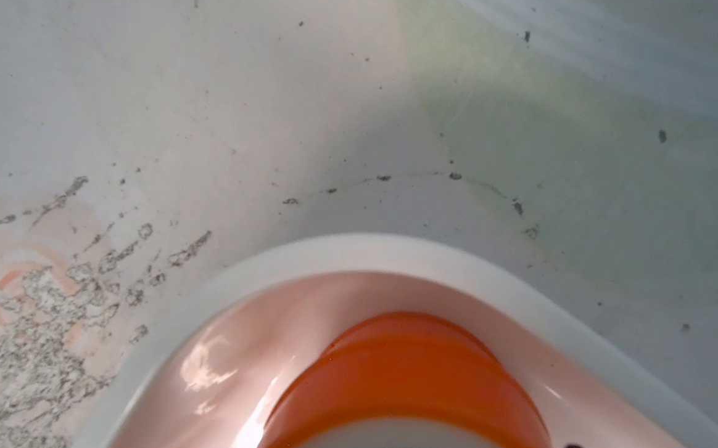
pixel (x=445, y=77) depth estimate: 133 millimetres
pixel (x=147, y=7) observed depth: 146 millimetres
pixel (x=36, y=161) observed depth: 151 millimetres
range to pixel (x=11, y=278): 152 millimetres
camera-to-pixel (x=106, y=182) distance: 148 millimetres
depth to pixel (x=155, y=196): 146 millimetres
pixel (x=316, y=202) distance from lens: 139 millimetres
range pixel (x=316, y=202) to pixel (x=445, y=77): 57 millimetres
